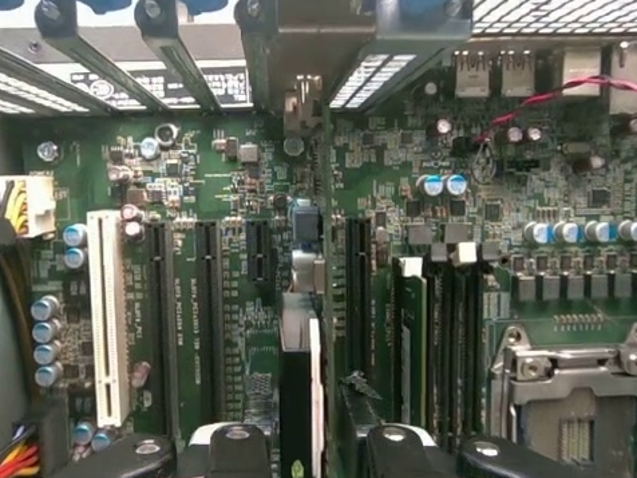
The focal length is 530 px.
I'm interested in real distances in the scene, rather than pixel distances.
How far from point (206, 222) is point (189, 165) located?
25 millimetres

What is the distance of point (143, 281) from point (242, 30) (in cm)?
13.6

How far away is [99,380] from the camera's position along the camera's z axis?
203 mm

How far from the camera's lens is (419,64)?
0.14 m

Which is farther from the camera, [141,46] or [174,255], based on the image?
[174,255]

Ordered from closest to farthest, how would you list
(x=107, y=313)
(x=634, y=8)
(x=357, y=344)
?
(x=634, y=8) < (x=107, y=313) < (x=357, y=344)

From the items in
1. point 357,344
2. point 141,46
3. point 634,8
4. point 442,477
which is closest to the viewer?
point 442,477

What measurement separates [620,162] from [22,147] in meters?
0.25

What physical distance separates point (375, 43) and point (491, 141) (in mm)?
123

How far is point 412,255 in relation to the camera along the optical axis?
22.4cm

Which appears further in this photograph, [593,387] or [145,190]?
[593,387]

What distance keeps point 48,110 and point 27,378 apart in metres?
0.11

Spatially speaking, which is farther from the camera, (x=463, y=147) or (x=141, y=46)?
(x=463, y=147)

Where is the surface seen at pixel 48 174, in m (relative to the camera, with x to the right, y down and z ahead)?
(-0.110, -0.026, 0.206)

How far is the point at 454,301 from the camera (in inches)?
8.75

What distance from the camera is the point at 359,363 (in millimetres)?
222

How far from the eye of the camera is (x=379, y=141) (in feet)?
0.72

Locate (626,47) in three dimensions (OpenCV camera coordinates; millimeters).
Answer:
(110, -69, 194)

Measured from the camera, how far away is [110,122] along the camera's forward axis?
0.680ft

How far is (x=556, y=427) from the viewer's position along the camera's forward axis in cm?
23.5

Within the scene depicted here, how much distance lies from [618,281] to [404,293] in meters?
0.09

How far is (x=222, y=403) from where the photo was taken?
0.22m

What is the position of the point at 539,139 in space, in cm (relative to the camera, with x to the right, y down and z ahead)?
(9.2, -4.1, 22.4)
